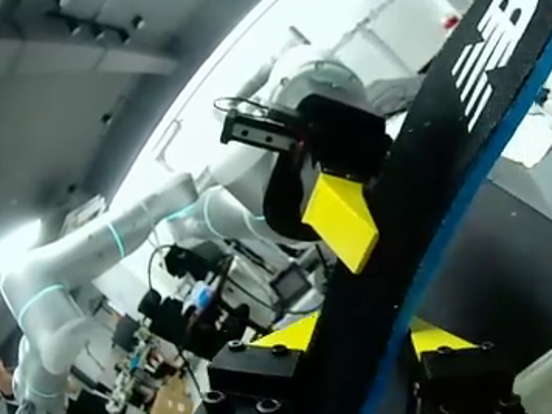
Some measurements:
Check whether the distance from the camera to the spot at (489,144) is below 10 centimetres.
Yes
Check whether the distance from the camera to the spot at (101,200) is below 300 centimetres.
No
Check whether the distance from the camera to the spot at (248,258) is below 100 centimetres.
No
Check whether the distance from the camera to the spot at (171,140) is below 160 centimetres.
No
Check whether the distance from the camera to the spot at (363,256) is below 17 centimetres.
Yes
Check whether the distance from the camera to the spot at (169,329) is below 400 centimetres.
Yes
